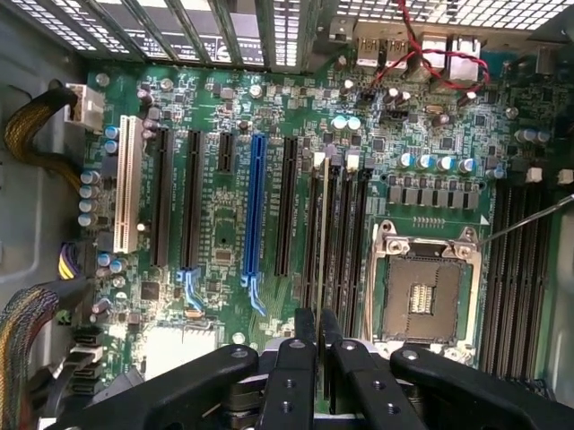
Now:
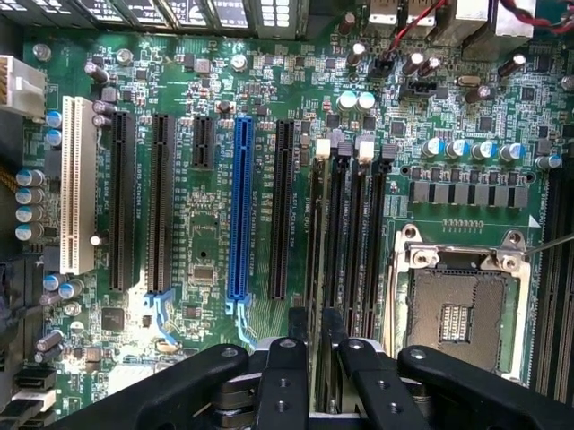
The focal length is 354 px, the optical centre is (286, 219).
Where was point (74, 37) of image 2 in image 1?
[127, 68]
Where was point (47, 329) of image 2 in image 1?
[97, 297]
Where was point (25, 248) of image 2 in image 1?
[83, 233]
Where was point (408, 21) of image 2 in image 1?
[386, 65]
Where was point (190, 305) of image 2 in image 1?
[212, 280]
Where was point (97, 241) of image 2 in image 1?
[142, 228]
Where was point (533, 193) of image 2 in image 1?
[483, 197]
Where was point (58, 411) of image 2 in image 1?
[104, 364]
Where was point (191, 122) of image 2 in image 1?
[217, 136]
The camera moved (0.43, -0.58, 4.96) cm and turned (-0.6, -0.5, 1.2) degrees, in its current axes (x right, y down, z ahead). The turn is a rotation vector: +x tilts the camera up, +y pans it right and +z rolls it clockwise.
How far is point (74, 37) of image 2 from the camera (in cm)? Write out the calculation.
In image 1: (127, 68)
Lens distortion: small
Corrected for the turn = (127, 68) rotated by (0.6, 0.5, -1.2) degrees = (127, 68)
Disparity in x = 127 − 74 = 53 px
Pixels from centre = 127 − 286 = -159 px
Depth = (focal length × move right − pixels from centre × move ahead) ÷ disparity = (354 × 0.43 − (-159) × 4.96) ÷ 53 = (152.22 − (-788.64)) ÷ 53 = 940.86 ÷ 53 = 17.8 cm
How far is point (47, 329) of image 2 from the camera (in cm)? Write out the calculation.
In image 1: (97, 297)
Lens distortion: small
Corrected for the turn = (97, 297) rotated by (0.6, 0.5, -1.2) degrees = (103, 297)
Disparity in x = 103 − 47 = 56 px
Pixels from centre = 103 − 286 = -183 px
Depth = (focal length × move right − pixels from centre × move ahead) ÷ disparity = (354 × 0.43 − (-183) × 4.96) ÷ 56 = (152.22 − (-907.68)) ÷ 56 = 1059.9 ÷ 56 = 18.9 cm
